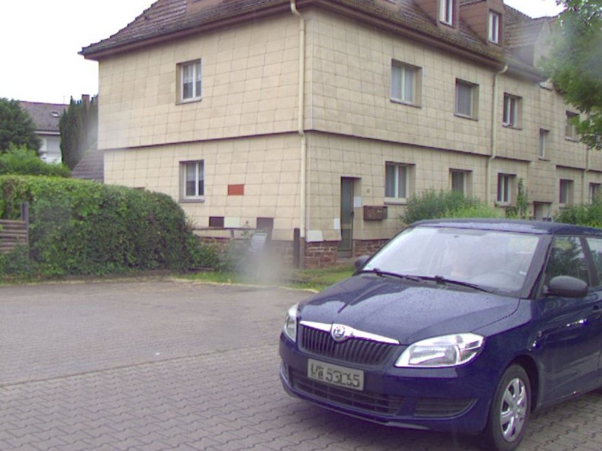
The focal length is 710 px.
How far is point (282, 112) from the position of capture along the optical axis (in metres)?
17.2

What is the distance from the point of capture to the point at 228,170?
18.5 m

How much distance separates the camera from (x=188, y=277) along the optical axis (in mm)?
16138

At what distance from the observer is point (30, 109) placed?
55.5 m

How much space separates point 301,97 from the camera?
55.3 feet

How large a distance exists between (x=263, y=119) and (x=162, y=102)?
3.84 metres

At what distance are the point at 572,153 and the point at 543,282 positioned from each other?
26937 millimetres

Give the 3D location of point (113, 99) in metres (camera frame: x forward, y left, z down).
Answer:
(21.11, 5.71, -3.74)

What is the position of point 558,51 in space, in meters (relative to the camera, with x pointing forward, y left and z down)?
(14.50, -4.73, -3.15)

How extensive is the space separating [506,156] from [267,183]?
11130mm

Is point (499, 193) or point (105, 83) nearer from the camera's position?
point (105, 83)

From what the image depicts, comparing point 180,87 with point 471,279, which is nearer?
point 471,279

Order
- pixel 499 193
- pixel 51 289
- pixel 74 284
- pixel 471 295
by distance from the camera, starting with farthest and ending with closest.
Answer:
1. pixel 499 193
2. pixel 74 284
3. pixel 51 289
4. pixel 471 295

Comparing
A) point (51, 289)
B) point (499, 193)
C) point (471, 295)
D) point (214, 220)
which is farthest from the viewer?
point (499, 193)

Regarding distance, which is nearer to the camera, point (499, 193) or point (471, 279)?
point (471, 279)

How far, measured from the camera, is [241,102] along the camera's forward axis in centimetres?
1800

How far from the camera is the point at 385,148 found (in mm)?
19547

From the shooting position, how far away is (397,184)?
68.0ft

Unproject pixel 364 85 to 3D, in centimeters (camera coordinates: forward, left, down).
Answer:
(1840, -152, -339)

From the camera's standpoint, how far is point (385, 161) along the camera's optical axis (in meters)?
19.5

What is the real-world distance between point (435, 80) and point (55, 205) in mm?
11847

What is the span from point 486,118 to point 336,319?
67.1ft

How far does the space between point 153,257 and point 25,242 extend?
140 inches
